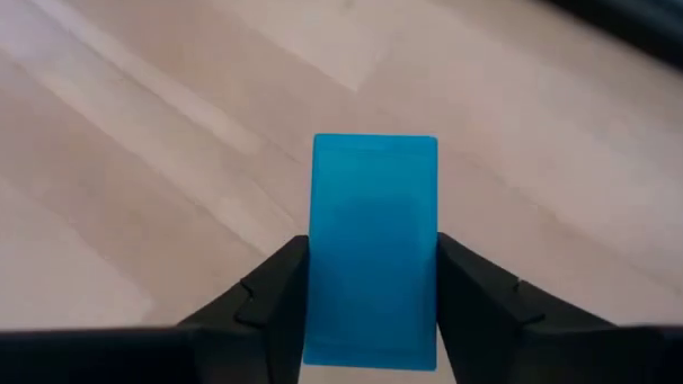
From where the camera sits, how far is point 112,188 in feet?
0.608

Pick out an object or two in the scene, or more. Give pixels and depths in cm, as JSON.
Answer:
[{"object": "blue block", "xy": [374, 250], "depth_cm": 9.3}]

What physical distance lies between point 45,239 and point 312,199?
0.546 feet

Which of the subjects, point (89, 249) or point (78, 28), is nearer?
point (89, 249)

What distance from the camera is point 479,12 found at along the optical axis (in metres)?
0.197

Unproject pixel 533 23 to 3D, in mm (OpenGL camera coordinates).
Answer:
(102, 90, -194)

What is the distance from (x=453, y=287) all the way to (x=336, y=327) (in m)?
0.030

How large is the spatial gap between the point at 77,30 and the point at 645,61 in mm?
308

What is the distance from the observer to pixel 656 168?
0.177m

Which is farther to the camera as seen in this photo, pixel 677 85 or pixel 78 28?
pixel 78 28

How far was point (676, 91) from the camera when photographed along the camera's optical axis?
184 mm

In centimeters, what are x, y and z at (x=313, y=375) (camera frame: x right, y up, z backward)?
(-1.2, -8.2, -16.4)

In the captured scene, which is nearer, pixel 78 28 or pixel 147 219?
pixel 147 219

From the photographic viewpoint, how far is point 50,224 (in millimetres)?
183

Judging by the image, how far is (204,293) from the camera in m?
0.173

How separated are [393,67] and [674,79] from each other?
141 millimetres

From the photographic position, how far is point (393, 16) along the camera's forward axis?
0.652 ft

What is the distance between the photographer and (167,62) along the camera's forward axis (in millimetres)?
199
